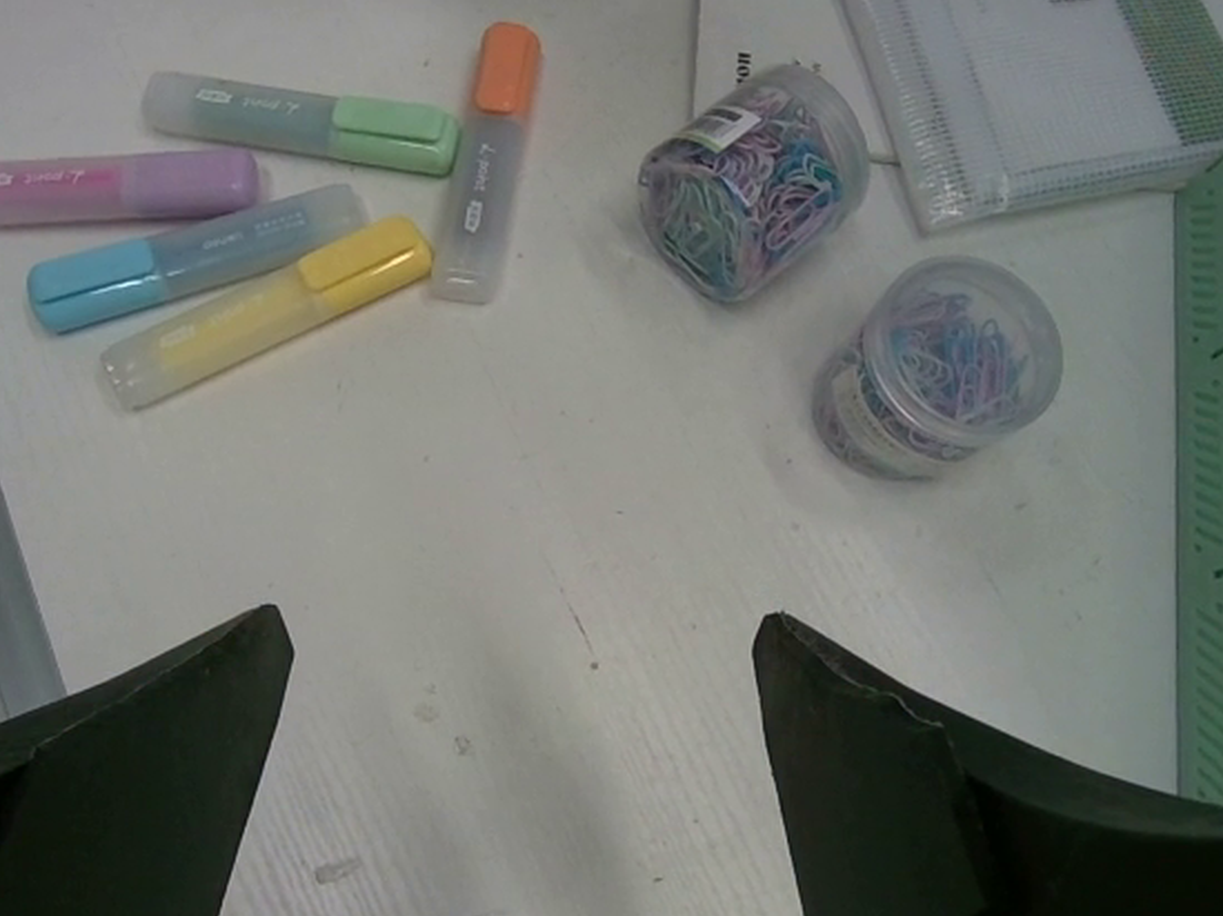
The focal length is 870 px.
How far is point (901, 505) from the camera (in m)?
0.30
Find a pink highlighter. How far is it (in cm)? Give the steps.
Position in the image: (192, 181)
Endpoints: (89, 158), (92, 221)
Apparent span = sqrt((92 - 89)^2 + (221 - 158)^2) = 63 px
Real span ≈ 2.2 cm
Depth = focal length * real span / apparent span = 870 * 2.2 / 63 = 30.4 cm
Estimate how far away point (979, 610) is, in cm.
28.9
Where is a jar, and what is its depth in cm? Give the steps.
Position in the image: (761, 178)
Endpoints: (660, 254), (851, 111)
Apparent span = sqrt((851 - 660)^2 + (254 - 111)^2) = 239 px
Real span ≈ 7.7 cm
Depth = focal length * real span / apparent span = 870 * 7.7 / 239 = 28.0 cm
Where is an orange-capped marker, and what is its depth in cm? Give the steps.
Position in the image: (494, 136)
Endpoints: (460, 157), (518, 168)
Apparent span = sqrt((518 - 460)^2 + (168 - 157)^2) = 59 px
Real span ≈ 2.2 cm
Depth = focal length * real span / apparent span = 870 * 2.2 / 59 = 32.4 cm
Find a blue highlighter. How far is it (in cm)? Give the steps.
Position in the image: (94, 285)
Endpoints: (33, 302), (366, 213)
Apparent span = sqrt((366 - 33)^2 + (302 - 213)^2) = 345 px
Real span ≈ 11.7 cm
Depth = focal length * real span / apparent span = 870 * 11.7 / 345 = 29.5 cm
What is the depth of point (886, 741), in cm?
9.4
